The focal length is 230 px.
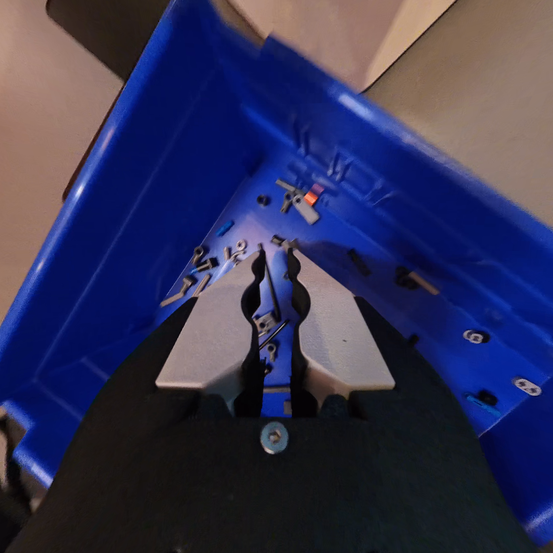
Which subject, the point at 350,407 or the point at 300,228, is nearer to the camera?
the point at 350,407

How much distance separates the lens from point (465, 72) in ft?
0.496

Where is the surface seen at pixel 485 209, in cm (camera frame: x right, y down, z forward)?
(6.6, -2.1, 7.3)

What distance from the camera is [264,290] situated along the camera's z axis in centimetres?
18.8

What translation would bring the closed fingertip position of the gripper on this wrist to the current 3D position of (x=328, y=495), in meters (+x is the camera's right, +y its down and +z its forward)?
(0.009, 0.055, -0.110)

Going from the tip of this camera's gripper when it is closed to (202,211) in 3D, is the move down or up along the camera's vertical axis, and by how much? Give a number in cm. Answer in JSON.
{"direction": "up", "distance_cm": 3.1}

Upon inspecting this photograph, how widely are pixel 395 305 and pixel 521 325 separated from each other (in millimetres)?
65

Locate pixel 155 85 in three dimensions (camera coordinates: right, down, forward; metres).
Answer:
(-0.046, -0.072, 0.088)

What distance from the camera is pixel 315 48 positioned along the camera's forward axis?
0.528 feet

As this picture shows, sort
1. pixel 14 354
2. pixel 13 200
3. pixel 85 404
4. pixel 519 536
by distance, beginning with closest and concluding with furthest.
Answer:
pixel 519 536 → pixel 14 354 → pixel 85 404 → pixel 13 200

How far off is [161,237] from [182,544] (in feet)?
0.471

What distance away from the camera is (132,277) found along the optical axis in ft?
0.497

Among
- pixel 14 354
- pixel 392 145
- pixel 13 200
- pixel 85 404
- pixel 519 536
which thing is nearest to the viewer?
pixel 519 536

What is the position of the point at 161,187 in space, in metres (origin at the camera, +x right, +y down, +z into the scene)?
(-0.061, -0.047, 0.122)

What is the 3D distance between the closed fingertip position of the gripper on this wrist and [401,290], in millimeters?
98

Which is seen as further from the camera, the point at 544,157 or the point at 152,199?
the point at 544,157

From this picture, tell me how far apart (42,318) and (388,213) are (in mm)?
182

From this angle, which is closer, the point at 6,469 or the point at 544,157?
the point at 544,157

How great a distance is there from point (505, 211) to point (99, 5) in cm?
31.0

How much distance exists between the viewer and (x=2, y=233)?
22.8 centimetres

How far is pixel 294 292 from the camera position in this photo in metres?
0.104

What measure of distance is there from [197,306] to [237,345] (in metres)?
0.026

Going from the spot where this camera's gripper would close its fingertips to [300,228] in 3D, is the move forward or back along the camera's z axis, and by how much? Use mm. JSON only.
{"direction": "forward", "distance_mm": 26}

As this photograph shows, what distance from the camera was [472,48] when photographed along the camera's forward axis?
0.149 m

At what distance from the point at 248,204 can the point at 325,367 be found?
0.481 feet

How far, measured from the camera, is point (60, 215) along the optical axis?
0.095 m

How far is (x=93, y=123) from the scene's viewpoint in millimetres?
199
